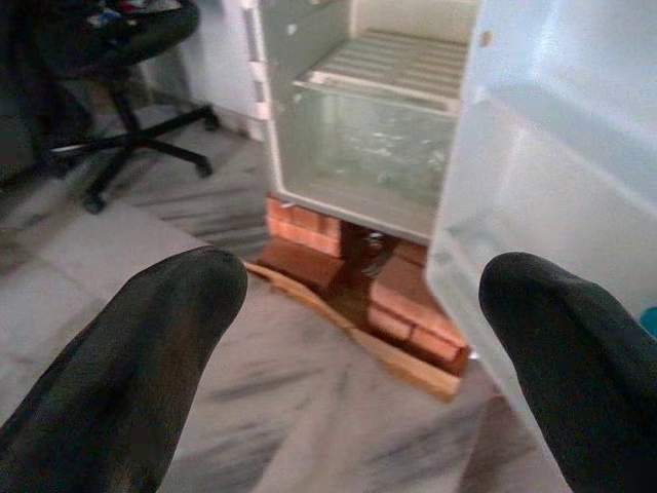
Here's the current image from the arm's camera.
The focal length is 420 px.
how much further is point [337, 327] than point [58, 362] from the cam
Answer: 89.1cm
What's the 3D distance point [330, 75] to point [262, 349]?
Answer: 59.3cm
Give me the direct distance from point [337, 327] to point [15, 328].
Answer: 76.4cm
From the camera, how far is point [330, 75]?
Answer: 80.2cm
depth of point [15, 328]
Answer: 99.0cm
